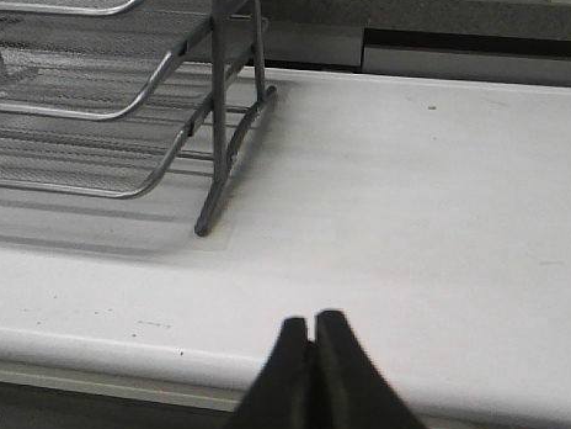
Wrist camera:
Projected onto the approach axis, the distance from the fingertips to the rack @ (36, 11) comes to 27.3 cm.
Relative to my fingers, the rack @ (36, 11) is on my left.
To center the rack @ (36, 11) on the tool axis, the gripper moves 16.4 cm left and 4.6 cm up.
